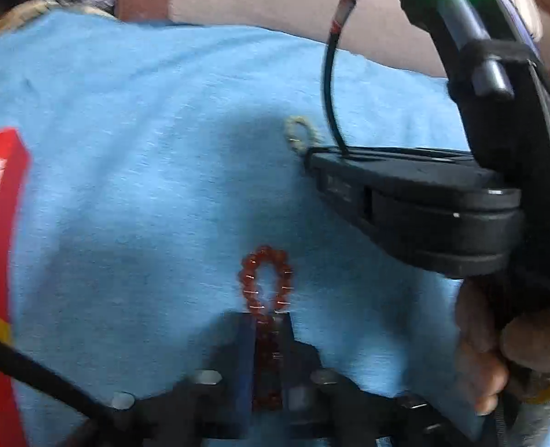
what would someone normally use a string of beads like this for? It's normally worn as jewelry, such as a bracelet.
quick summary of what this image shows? A dark gripper is over a blue cloth with a loop of reddish beads and a small pale ring on it, with a hand at the right and a red object at the left edge.
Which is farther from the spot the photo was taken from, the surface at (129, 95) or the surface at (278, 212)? surface at (129, 95)
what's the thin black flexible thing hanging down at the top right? It looks like a cable.
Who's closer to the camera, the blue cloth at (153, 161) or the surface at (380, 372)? surface at (380, 372)
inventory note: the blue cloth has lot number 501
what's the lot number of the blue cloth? The blue cloth's lot number is 501.
